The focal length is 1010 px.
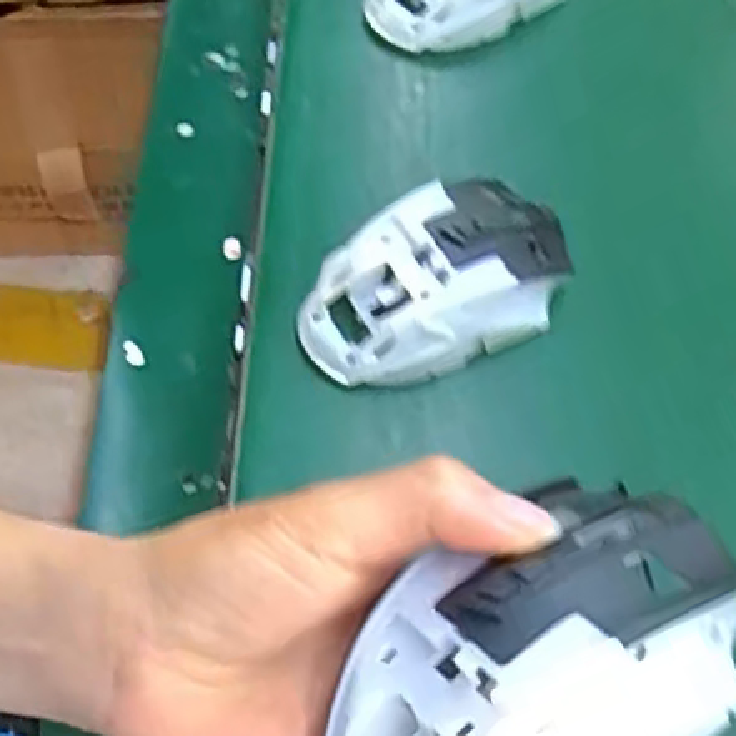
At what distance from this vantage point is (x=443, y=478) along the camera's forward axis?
0.765ft

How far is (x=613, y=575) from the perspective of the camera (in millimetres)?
226

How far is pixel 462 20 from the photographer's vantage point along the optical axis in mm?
474

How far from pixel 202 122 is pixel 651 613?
312mm

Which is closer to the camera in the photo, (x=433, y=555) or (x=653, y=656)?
(x=653, y=656)

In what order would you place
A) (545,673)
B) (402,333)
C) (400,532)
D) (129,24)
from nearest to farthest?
(545,673), (400,532), (402,333), (129,24)

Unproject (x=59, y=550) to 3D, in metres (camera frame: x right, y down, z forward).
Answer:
(-0.082, 0.048, 0.262)

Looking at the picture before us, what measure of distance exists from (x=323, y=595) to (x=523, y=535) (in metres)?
0.049

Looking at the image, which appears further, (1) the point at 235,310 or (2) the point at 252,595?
(1) the point at 235,310

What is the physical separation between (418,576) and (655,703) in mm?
59

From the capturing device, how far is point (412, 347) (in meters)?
0.387

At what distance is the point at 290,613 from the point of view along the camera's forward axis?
23.9 cm

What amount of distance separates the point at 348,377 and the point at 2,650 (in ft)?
0.581

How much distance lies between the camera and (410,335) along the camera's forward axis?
1.266 ft

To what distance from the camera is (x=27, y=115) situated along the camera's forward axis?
3.331 ft

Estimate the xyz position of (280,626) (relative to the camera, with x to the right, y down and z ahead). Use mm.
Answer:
(-21, 62, 240)

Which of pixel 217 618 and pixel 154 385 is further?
pixel 154 385

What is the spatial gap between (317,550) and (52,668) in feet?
0.262

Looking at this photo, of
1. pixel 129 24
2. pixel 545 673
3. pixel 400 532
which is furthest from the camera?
pixel 129 24

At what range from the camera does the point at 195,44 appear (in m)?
0.464

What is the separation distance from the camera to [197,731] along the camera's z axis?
0.817ft

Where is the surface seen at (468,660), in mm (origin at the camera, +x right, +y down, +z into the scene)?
(22, 63, 218)

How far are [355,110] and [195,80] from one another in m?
0.074
